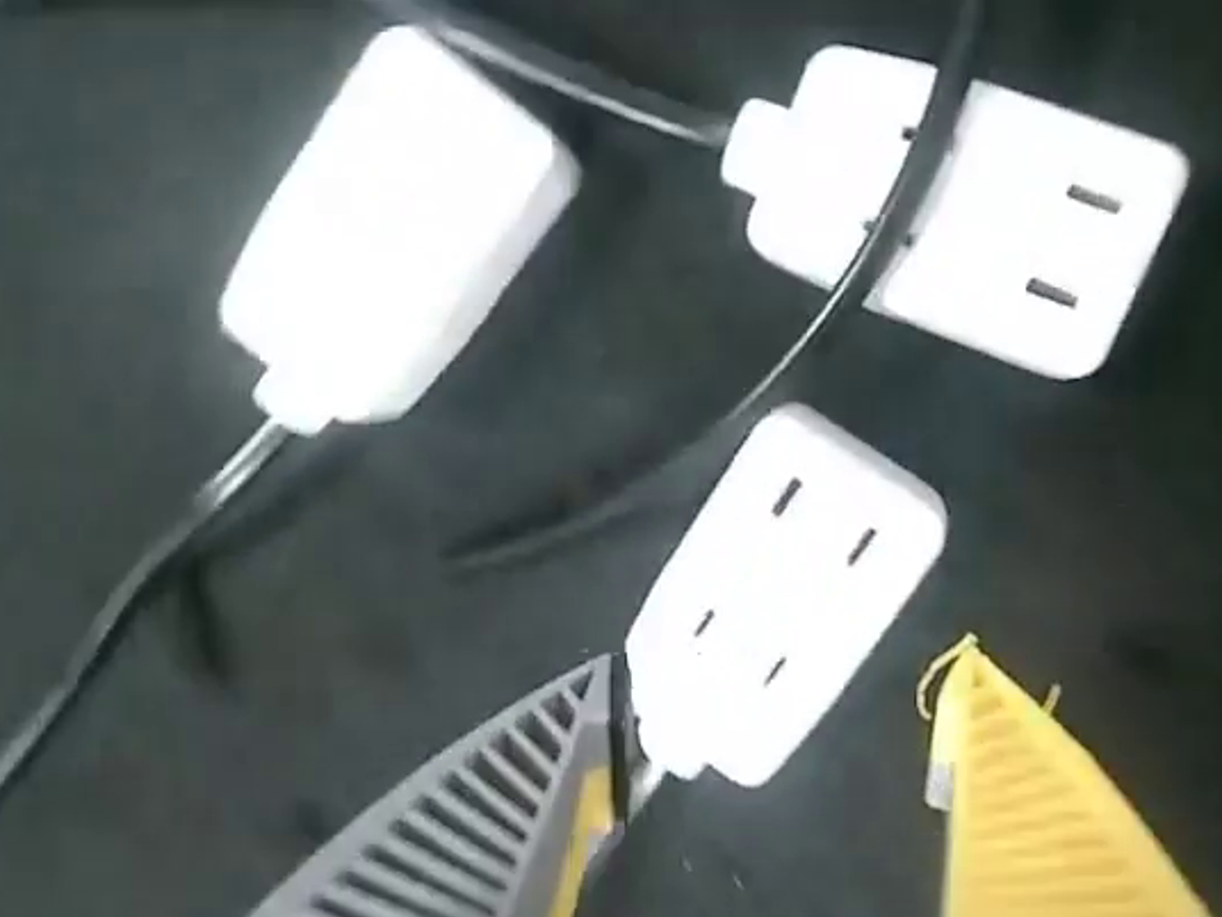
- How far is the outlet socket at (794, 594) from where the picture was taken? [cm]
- ~14.2 cm
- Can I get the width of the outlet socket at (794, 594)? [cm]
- ~3.0 cm
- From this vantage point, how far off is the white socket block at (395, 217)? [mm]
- ~146 mm
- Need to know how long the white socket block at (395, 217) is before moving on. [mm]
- ~59 mm
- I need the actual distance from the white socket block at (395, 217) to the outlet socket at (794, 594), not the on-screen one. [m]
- ~0.076 m
